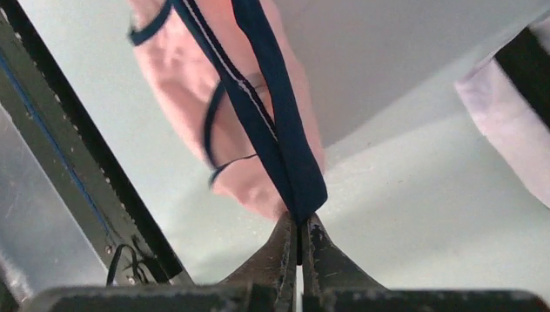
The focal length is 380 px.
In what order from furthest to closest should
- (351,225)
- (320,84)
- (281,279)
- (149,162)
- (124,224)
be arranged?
(124,224)
(149,162)
(351,225)
(320,84)
(281,279)

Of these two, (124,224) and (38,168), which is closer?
(124,224)

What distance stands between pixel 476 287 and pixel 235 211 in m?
0.199

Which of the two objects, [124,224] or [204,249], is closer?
[204,249]

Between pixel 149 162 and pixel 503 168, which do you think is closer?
pixel 503 168

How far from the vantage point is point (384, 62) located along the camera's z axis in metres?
0.217

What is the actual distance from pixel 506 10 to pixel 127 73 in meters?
0.300

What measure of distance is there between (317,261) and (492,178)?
160mm

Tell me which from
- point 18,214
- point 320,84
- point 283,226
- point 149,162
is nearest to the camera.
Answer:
point 283,226

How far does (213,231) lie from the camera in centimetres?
36.1

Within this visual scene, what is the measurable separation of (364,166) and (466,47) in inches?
3.73

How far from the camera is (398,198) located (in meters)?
0.241

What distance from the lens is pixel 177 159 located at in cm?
35.3

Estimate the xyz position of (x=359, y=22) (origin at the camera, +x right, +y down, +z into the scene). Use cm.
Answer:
(4.9, -7.7, 21.8)

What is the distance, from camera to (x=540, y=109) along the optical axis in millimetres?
155

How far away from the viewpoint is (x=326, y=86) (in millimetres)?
243

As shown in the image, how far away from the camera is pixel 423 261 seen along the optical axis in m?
0.246

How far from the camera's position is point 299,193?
0.130 meters

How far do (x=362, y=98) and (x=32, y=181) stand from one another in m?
0.501

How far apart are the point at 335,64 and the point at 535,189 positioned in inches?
5.15

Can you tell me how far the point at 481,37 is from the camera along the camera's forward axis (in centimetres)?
18.5

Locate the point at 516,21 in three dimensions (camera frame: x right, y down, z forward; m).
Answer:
(0.116, -0.065, 0.174)

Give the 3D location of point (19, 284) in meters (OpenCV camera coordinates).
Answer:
(-0.498, 0.252, 0.751)
